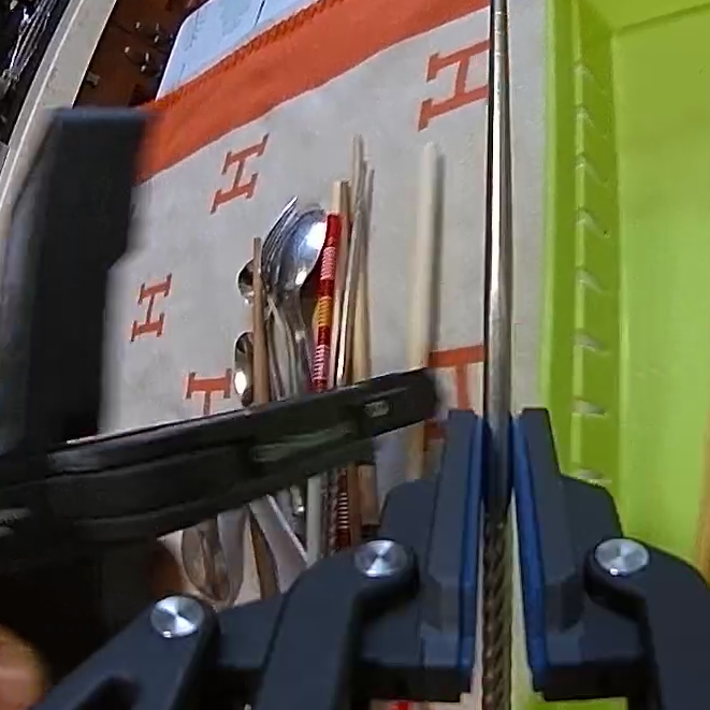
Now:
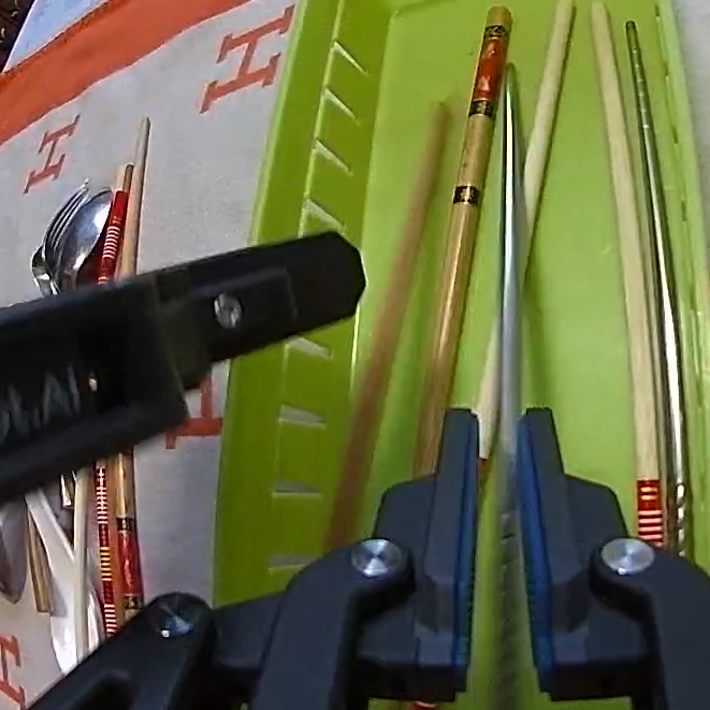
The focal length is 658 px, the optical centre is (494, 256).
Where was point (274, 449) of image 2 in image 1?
[574, 439]
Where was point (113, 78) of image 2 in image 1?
[302, 99]
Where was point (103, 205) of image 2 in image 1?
[317, 223]
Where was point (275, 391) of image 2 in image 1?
[570, 386]
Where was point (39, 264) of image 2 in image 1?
[248, 281]
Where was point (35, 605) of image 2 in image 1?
hidden
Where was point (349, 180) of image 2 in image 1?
[605, 191]
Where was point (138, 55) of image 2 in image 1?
[328, 75]
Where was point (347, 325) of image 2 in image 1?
[615, 325]
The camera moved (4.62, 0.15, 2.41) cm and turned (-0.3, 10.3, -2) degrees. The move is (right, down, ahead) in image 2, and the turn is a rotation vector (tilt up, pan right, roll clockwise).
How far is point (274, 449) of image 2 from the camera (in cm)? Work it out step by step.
In image 1: (574, 439)
Lens distortion: too large to triangulate
Estimated depth ≈ 16.2 cm
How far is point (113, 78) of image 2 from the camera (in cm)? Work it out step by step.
In image 1: (302, 99)
Lens distortion: too large to triangulate
Estimated depth ≈ 33.5 cm
